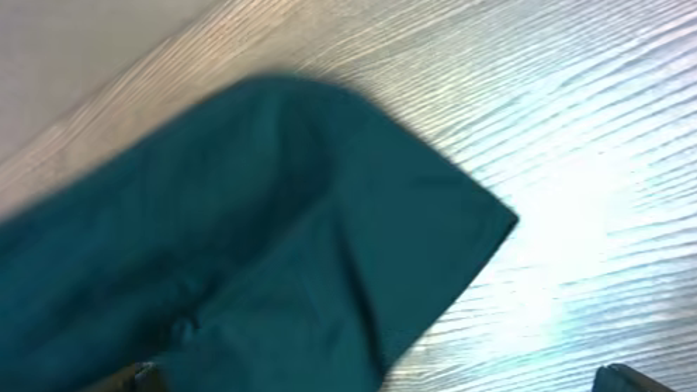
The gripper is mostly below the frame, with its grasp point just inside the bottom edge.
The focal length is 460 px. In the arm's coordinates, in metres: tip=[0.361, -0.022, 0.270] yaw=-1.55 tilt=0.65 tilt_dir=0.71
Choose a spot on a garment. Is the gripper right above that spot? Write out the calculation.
Garment: pixel (252, 257)
Spot straight below the gripper: (541, 286)
Error right in the picture ~ -0.285 m
Error up in the picture ~ 0.019 m
Picture right, in the arm's axes = (cos(yaw), sin(yaw)) = (cos(-1.55), sin(-1.55)) = (0.021, -1.000)
Picture up, in the arm's axes = (-sin(yaw), cos(yaw)) = (1.000, 0.021)
Move = error right * picture right + error up * picture up = -0.285 * (0.021, -1.000) + 0.019 * (1.000, 0.021) = (0.013, 0.285) m
New position = tip + move = (0.361, -0.022) + (0.013, 0.285) = (0.374, 0.263) m
Length of the move = sqrt(0.013**2 + 0.285**2) = 0.285 m
Lined up (within 0.02 m)? 0.285 >= 0.02, so no
